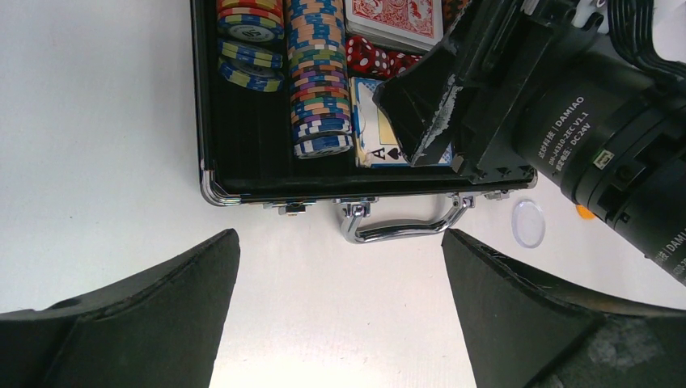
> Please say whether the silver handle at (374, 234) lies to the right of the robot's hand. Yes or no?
yes
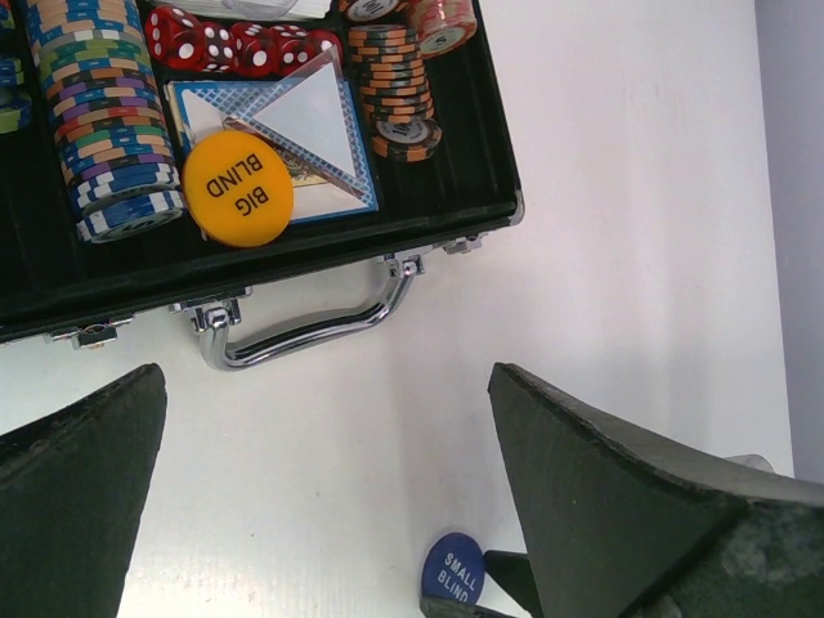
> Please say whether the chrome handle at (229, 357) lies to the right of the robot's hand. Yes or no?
no
